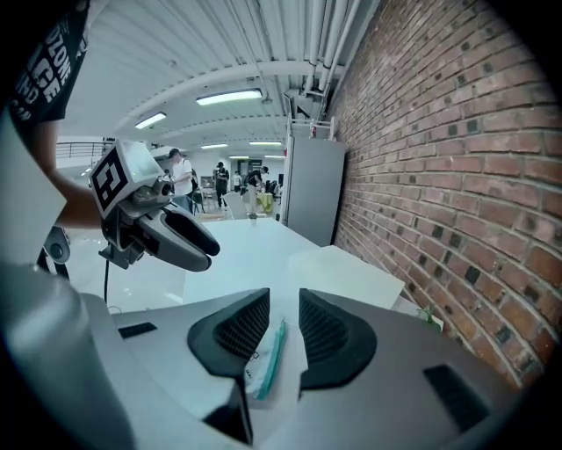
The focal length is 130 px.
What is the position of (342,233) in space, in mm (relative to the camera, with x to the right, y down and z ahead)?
(598, 98, 1255)

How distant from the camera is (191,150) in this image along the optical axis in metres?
4.139

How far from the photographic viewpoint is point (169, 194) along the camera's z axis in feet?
0.525

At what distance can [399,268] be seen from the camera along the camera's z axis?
0.468 m

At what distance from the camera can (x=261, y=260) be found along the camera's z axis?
524 mm

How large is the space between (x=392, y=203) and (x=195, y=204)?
323.3cm

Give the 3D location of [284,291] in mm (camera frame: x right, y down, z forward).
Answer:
(6, 204, 373)

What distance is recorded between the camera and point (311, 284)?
0.355 meters

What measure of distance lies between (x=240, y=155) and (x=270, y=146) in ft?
3.587

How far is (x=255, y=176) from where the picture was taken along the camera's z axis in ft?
13.594

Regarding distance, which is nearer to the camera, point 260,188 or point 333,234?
point 333,234

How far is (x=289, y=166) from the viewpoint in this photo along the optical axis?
1232 millimetres

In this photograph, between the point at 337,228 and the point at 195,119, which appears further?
the point at 195,119

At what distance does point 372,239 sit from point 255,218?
798 millimetres

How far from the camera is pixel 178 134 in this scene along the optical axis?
343.6 cm

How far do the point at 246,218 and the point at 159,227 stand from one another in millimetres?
1543

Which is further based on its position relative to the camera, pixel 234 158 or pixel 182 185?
pixel 234 158
